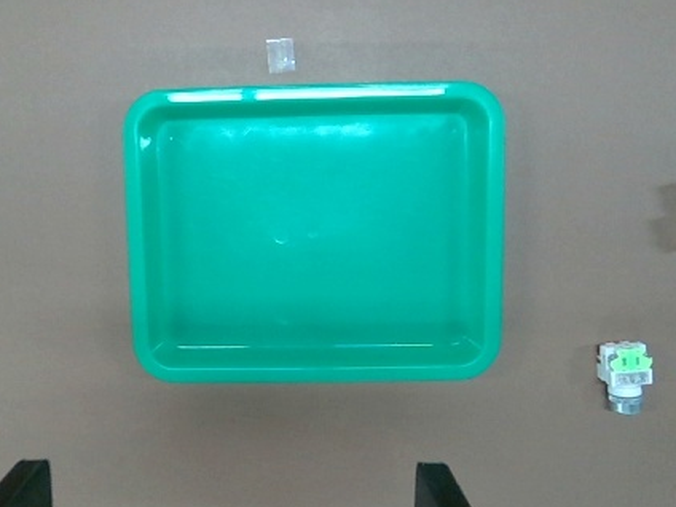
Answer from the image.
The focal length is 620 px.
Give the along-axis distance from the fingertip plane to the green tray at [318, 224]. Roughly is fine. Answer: 16 in
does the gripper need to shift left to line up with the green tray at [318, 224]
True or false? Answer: false
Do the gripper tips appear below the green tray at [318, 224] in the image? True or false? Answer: true
